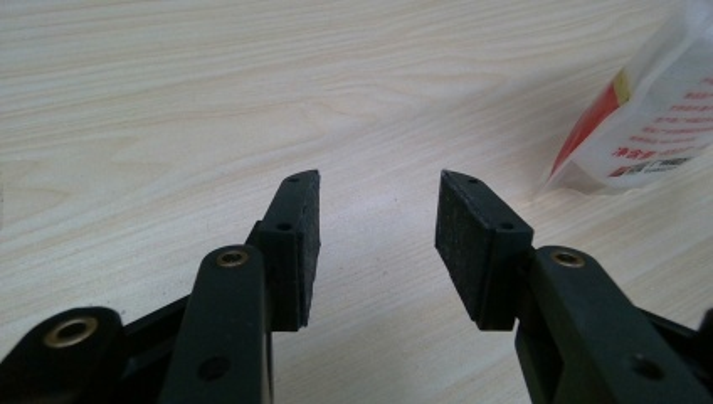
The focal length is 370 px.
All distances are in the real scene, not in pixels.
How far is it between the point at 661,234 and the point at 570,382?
0.171 metres

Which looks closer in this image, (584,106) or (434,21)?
(584,106)

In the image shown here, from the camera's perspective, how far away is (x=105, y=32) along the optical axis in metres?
0.205

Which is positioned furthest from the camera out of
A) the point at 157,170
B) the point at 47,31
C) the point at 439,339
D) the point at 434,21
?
the point at 434,21

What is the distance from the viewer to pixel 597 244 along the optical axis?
0.559 feet

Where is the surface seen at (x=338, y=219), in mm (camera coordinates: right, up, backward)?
(-8, -8, -161)

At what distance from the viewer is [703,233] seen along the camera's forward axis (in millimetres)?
182

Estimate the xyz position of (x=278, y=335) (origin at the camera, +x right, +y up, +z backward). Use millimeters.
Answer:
(-29, -49, -133)

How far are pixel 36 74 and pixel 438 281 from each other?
22.1cm

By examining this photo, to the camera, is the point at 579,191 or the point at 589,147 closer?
the point at 589,147

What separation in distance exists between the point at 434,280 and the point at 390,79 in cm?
12.1

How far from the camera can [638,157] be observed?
0.152 meters

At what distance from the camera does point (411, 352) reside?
13.6cm

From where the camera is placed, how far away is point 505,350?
0.140m

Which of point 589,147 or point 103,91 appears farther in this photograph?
point 103,91

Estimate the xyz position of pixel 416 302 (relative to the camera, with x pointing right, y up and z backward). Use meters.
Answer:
(0.024, -0.040, -0.146)

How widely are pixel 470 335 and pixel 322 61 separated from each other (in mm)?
166

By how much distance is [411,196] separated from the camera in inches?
6.79

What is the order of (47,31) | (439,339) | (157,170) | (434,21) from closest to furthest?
(439,339)
(157,170)
(47,31)
(434,21)

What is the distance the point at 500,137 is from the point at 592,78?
0.318 feet

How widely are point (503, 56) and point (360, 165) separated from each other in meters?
0.136

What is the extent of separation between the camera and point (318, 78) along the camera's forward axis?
0.206m

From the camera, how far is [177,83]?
0.630 ft
